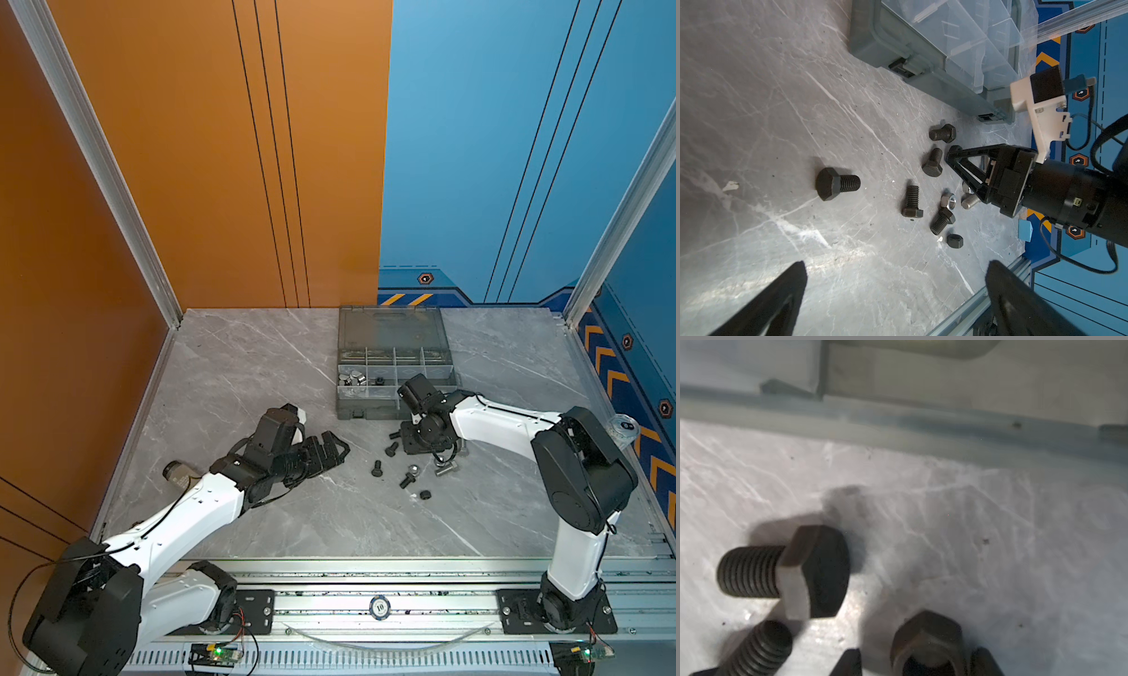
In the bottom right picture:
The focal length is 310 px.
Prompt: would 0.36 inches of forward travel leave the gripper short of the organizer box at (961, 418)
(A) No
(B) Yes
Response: B

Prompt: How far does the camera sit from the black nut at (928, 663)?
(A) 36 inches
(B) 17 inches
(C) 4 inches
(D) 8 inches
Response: C

